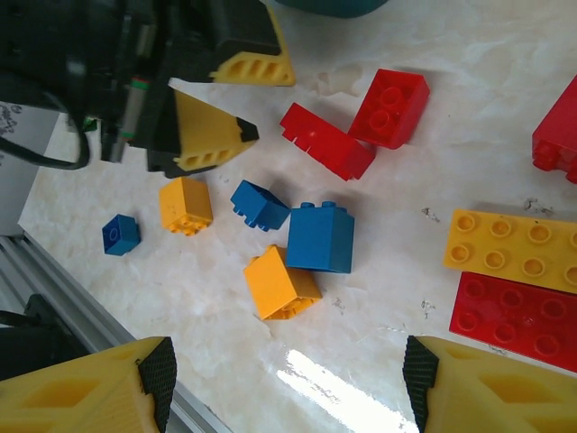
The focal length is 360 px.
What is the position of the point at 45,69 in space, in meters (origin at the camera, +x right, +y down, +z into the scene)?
(-0.104, -0.064, 0.150)

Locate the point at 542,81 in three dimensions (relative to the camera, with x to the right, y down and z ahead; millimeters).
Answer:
(141, -77, 195)

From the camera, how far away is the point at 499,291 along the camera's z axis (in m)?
0.170

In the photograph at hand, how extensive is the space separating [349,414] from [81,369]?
7.38 inches

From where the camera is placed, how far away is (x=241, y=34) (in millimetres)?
161

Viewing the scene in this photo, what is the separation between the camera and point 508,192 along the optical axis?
0.633ft

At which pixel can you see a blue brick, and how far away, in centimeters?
(320, 236), 21.7 centimeters

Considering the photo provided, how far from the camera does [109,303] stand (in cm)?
38.3

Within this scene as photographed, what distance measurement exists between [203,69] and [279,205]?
12.0 cm

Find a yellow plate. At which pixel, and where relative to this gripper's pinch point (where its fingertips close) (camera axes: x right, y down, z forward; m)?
(509, 248), offset (0.107, -0.022, 0.077)

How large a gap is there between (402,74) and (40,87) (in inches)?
7.60

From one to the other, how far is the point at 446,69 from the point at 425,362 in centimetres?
20.8

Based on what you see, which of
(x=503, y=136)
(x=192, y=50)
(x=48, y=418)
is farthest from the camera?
(x=503, y=136)

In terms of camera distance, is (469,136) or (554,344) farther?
(469,136)

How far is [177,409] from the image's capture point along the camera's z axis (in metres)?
0.308

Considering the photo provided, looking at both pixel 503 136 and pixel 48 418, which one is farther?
pixel 503 136

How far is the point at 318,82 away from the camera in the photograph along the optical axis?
285 millimetres

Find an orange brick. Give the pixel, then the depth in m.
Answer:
(281,284), 0.226 m

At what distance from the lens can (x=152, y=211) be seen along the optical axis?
0.374m

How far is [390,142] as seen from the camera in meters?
0.213
